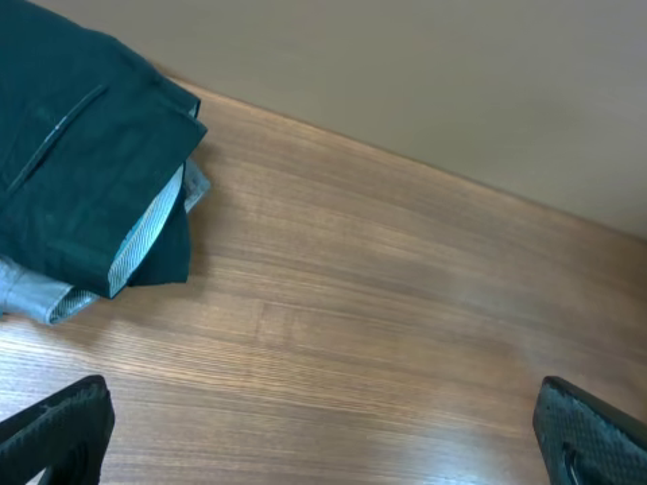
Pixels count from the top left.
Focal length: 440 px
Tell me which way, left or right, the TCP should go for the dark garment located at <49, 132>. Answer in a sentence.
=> To line up with the dark garment located at <49, 132>, the gripper must shift left.
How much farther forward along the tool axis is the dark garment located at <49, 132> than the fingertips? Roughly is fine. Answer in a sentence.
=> For the fingertips to be even with the dark garment located at <49, 132>, the arm must advance 29 centimeters.
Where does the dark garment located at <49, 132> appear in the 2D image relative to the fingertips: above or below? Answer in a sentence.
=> The dark garment located at <49, 132> appears above the fingertips in the 2D image.
